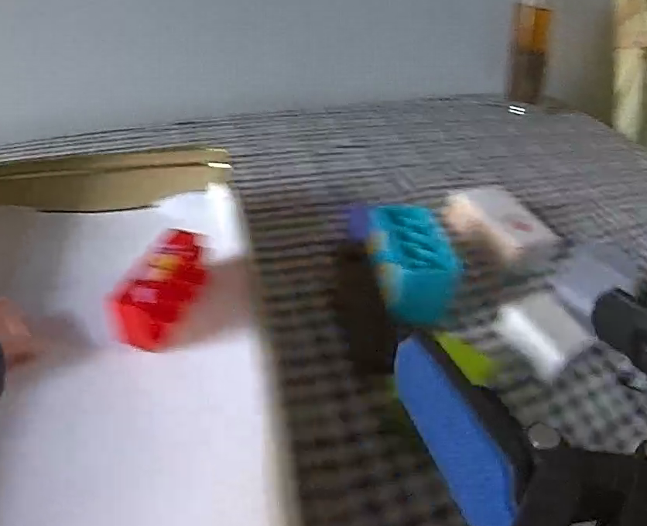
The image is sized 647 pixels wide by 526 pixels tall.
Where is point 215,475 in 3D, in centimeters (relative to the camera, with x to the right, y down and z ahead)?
(-3.6, 8.2, 16.4)

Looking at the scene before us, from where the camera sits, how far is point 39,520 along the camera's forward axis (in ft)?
0.431

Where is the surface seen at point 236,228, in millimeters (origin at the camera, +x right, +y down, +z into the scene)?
(-51, -20, 273)

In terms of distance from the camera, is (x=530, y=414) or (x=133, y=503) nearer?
(x=133, y=503)

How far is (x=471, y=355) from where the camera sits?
0.636ft

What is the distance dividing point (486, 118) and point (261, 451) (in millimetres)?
464

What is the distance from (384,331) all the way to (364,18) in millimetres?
380

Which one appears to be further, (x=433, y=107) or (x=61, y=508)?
(x=433, y=107)

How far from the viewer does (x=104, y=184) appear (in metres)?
0.282

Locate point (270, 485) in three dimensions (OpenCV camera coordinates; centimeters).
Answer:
(-1.5, 8.4, 16.4)

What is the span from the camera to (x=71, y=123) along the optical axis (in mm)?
417

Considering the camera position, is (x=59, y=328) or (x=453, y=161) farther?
(x=453, y=161)

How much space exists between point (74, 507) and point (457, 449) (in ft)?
0.450

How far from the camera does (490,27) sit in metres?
0.528

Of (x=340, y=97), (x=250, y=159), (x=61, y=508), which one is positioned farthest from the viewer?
(x=340, y=97)

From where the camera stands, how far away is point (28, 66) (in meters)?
0.365

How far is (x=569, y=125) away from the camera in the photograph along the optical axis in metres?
0.533

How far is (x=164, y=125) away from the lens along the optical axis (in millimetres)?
439

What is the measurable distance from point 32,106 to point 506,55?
586 mm

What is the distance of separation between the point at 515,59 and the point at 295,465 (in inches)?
21.15

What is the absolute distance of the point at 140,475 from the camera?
0.517 feet

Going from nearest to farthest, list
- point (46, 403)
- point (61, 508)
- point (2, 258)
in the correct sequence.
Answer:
1. point (61, 508)
2. point (46, 403)
3. point (2, 258)

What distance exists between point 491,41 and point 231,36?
1.120ft
